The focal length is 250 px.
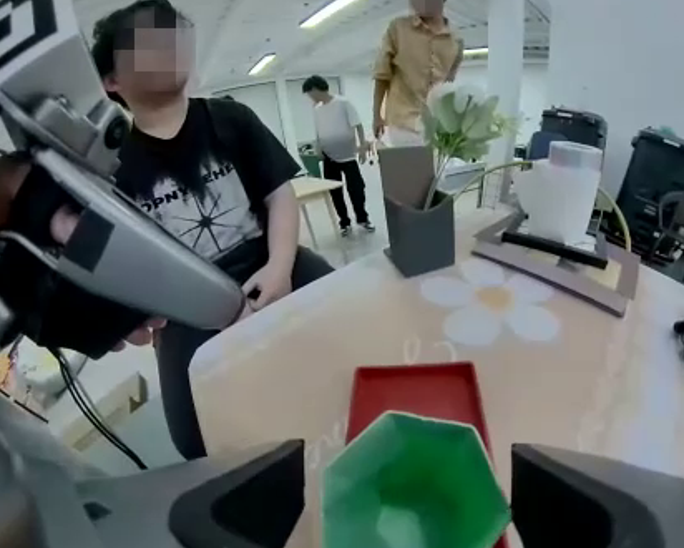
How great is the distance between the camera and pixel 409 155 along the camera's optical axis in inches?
12.64

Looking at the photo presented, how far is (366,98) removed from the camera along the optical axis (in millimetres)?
4387

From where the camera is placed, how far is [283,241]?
611 millimetres

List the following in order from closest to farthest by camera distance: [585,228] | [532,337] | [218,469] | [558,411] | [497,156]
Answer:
[218,469]
[558,411]
[532,337]
[585,228]
[497,156]

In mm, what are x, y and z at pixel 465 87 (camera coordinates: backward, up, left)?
(-288, 268, -152)

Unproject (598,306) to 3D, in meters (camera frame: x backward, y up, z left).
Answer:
(-0.203, -0.028, -0.308)

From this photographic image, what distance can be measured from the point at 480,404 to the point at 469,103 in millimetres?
375

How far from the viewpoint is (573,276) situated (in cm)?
22.6

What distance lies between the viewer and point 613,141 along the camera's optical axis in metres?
1.337

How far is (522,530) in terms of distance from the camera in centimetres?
5.0

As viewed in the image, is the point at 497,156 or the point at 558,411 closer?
the point at 558,411

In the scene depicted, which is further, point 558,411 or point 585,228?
point 585,228

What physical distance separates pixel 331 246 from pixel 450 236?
2.105 m

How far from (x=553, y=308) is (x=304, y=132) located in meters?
5.477

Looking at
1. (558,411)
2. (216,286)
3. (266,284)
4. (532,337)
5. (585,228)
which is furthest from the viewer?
(266,284)

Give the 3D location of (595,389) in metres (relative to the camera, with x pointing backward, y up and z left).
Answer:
(-0.132, -0.096, -0.218)

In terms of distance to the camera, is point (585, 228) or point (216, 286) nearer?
point (216, 286)

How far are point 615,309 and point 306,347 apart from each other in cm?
37.1

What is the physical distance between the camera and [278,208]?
636 millimetres

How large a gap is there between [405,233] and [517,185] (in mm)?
237

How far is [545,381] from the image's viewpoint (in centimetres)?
15.8

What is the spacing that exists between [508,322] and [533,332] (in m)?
0.029

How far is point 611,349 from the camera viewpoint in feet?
0.505
